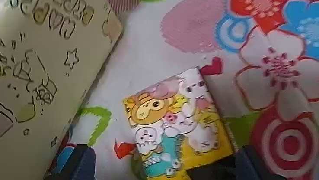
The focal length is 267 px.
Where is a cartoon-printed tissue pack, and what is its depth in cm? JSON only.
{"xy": [181, 136], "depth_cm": 14.0}
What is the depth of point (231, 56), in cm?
18.4
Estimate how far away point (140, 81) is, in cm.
19.0
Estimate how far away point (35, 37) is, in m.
0.130
